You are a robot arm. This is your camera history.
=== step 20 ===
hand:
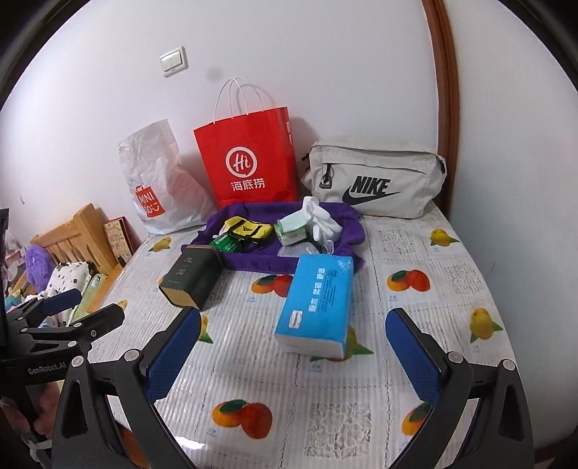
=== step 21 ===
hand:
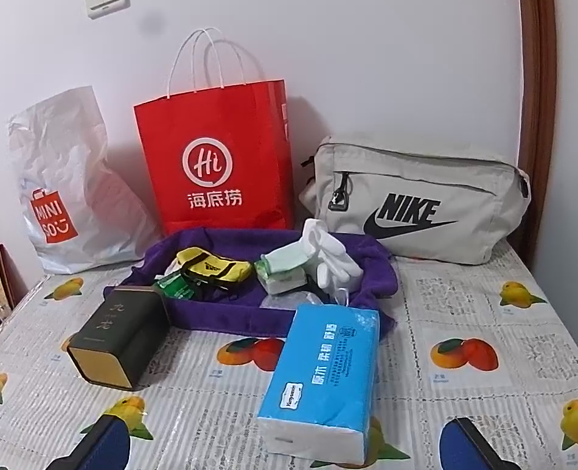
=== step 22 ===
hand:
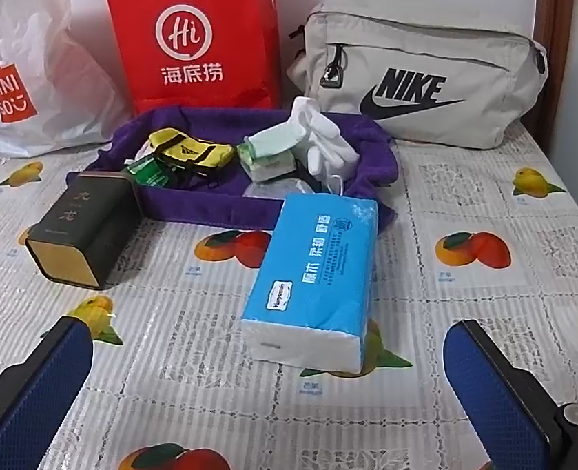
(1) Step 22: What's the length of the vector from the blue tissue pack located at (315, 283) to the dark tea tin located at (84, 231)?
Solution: Just about 224 mm.
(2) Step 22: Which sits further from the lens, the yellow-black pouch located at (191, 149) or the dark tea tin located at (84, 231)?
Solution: The yellow-black pouch is further.
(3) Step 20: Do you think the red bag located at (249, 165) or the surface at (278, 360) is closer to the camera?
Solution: The surface at (278, 360) is nearer.
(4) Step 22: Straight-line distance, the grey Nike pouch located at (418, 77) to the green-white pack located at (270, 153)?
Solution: Around 232 mm.
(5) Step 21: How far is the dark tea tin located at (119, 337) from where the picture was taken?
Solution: Its depth is about 365 mm.
